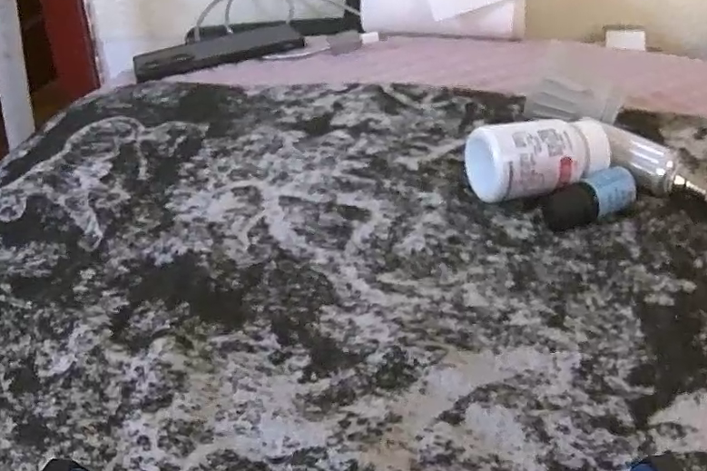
Input: To wedge a folded napkin into the gap between the white pill bottle @ (524, 160) and the silver spray tube, which side of the white pill bottle @ (524, 160) should it go against, from the camera's view: right or left?
[A] left
[B] right
Output: B
Input: If the silver spray tube shifted slightly left in the frame, would the horizontal distance between the silver spray tube and the white pill bottle @ (524, 160) shrink?
[A] yes
[B] no
Output: A
Input: Would the black cap @ (569, 209) be left of centre in a horizontally flipped copy of this image?
[A] yes
[B] no
Output: A
Input: Would the black cap @ (569, 209) be left of centre in a horizontally flipped copy of this image?
[A] yes
[B] no
Output: A
